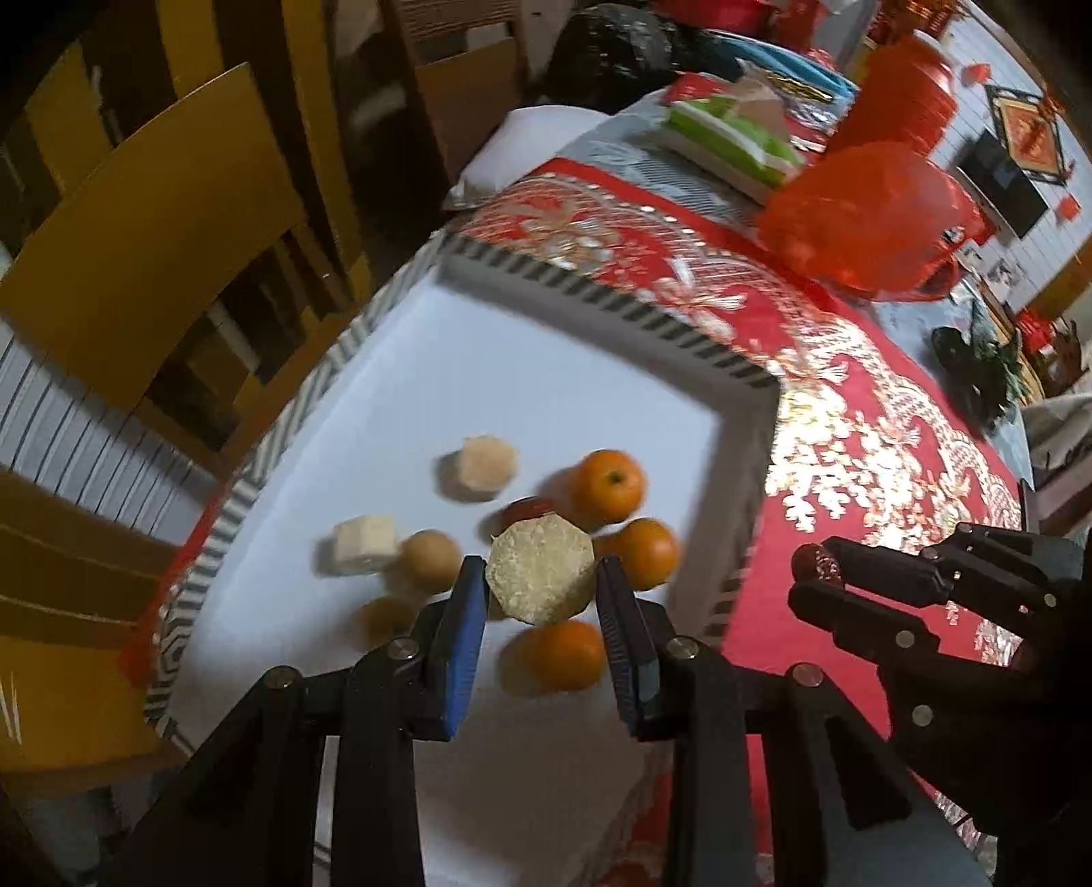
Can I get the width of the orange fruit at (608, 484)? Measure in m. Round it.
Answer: 0.03 meters.
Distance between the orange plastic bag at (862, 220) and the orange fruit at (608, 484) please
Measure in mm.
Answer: 330 millimeters.
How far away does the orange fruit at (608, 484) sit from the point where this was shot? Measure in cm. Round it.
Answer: 18 centimeters.
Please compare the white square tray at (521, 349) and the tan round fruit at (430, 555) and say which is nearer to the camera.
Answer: The tan round fruit.
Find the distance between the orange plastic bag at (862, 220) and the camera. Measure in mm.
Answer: 235 millimeters.
